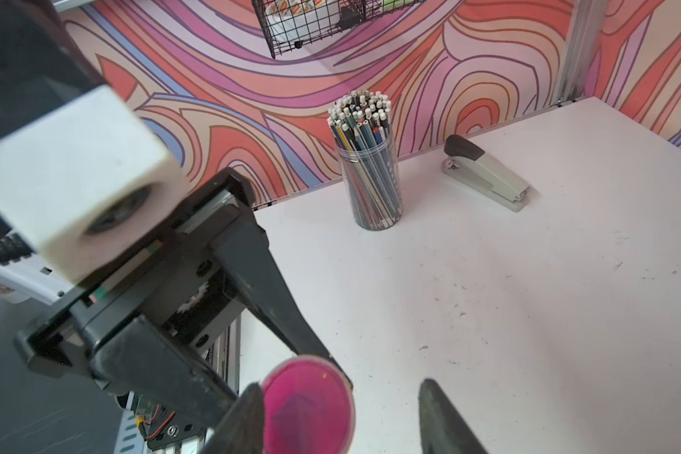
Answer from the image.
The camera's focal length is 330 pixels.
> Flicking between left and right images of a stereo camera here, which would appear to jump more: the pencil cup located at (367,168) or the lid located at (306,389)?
the lid
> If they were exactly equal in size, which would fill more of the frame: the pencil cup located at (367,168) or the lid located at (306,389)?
the lid
